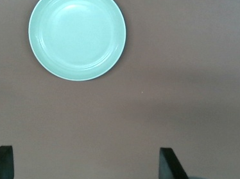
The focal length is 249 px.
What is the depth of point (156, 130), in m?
0.580
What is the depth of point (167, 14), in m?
0.524
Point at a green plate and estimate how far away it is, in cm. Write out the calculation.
Location: (76, 32)
Edges: (28, 32), (126, 32)
Size in the image = 126 − 28 = 98 px
Physical size ≈ 20.0 cm
Distance from the camera = focal length × physical size / size in the image = 249 × 20.0 / 98 = 50.8 cm
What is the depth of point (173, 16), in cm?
52.4
